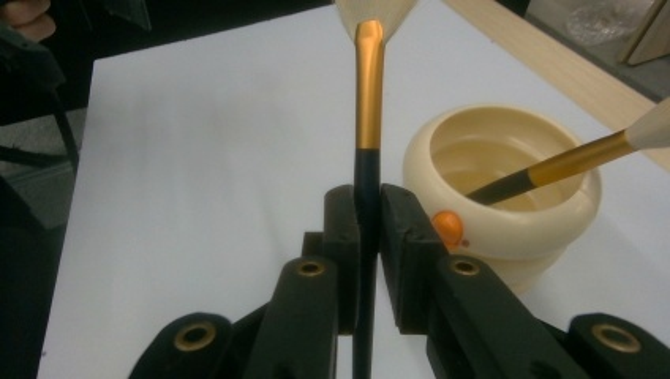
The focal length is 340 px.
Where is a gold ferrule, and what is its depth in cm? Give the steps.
Position in the image: (368, 32)
Opposite edges: (369, 21), (369, 147)
Size in the image = 147 − 21 = 126 px
Actual size ≈ 2.9 cm
Distance from the camera = focal length × actual size / size in the image = 340 × 2.9 / 126 = 7.8 cm
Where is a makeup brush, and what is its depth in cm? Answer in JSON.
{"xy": [645, 135], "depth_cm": 14.3}
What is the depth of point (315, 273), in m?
0.066
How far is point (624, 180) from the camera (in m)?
0.285
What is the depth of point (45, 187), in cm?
138.1
